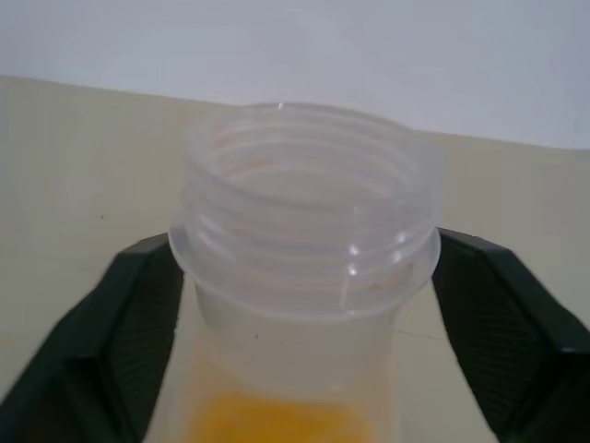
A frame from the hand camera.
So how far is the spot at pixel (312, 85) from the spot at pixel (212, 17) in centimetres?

approx. 15.0 cm

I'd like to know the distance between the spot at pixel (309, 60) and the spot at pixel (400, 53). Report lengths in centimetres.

approx. 11.2 cm

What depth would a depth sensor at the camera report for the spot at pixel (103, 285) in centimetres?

approx. 6.5 cm

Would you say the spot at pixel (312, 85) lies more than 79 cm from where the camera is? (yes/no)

no

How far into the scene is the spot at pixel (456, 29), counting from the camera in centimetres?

approx. 41.8 cm

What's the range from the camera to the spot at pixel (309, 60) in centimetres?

approx. 46.0 cm

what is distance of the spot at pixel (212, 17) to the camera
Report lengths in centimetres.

approx. 45.2 cm

